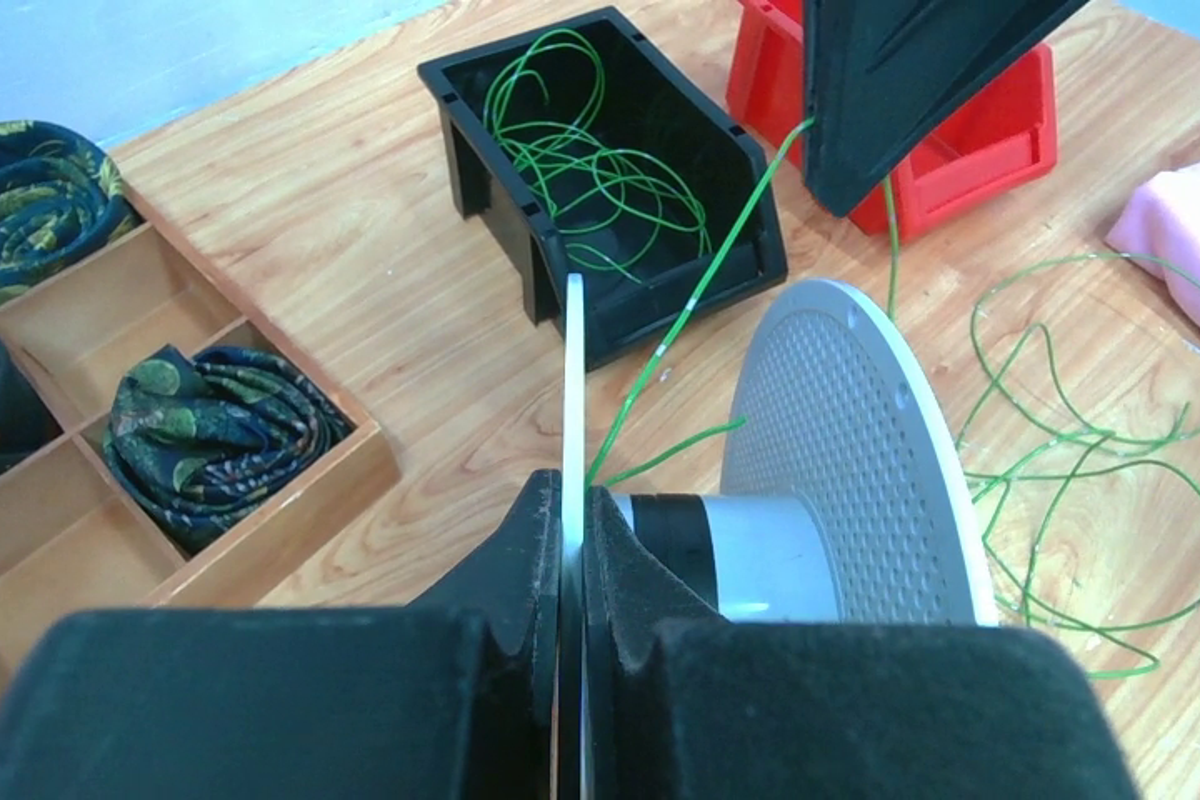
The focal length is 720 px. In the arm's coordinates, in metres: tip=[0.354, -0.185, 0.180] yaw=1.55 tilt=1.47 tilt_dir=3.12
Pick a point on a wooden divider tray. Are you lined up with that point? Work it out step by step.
Wooden divider tray: pixel (47, 549)
Going straight down, the gripper lands at: (574, 496)
Offset right in the picture: about -0.235 m
Offset up in the picture: about 0.051 m, after correcting for the viewing angle (in raw pixels, the point is below the landing spot)
Picture right, in the arm's axes = (cos(yaw), sin(yaw)) = (cos(1.55), sin(1.55)) = (0.021, 1.000)
Picture up, in the arm's axes = (-sin(yaw), cos(yaw)) = (-1.000, 0.021)
Move = offset right * picture right + offset up * picture up = -0.235 * (0.021, 1.000) + 0.051 * (-1.000, 0.021) = (-0.056, -0.234) m
Target = tip + move = (0.354, -0.185) + (-0.056, -0.234) = (0.298, -0.419) m
Length of the move = sqrt((-0.056)^2 + (-0.234)^2) = 0.241 m
Lined up (within 0.02 m)? 0.241 >= 0.02, so no
